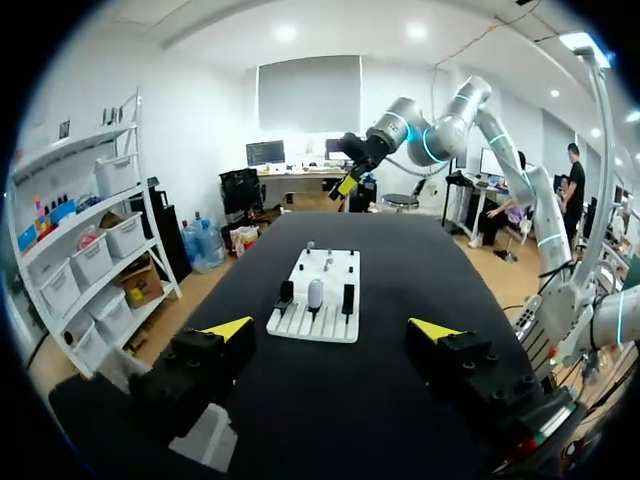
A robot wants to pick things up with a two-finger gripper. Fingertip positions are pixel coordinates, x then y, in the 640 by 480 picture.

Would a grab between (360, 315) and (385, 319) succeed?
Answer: No

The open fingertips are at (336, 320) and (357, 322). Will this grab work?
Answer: Yes

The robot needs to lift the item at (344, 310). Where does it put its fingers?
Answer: [[337, 307], [358, 308]]

